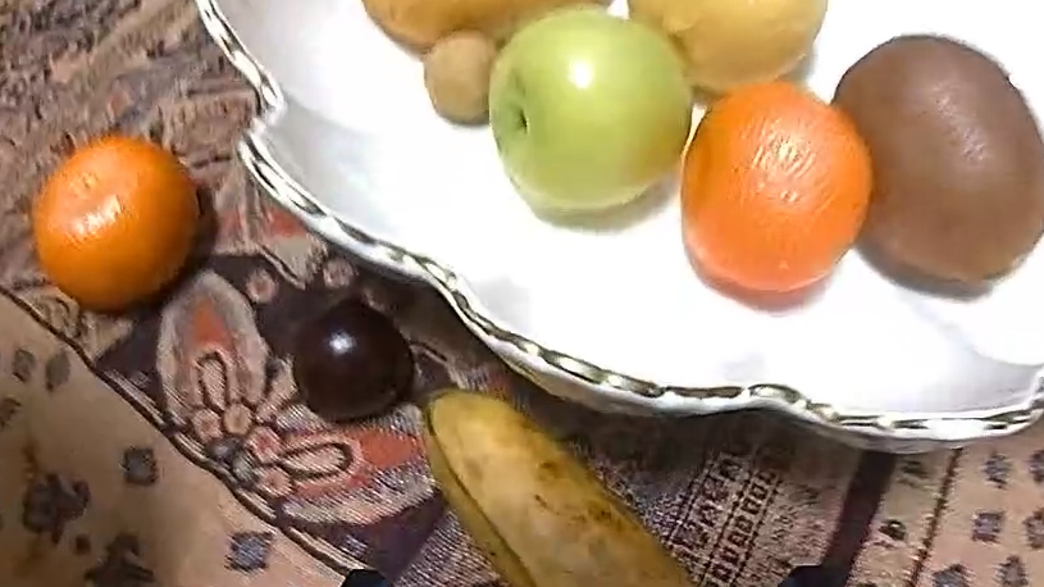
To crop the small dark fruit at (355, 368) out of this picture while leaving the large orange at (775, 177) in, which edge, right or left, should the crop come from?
Left
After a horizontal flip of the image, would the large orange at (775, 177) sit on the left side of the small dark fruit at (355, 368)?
Yes
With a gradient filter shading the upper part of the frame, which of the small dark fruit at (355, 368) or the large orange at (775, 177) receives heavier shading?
The large orange
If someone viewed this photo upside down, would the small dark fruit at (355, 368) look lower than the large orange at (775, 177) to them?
No
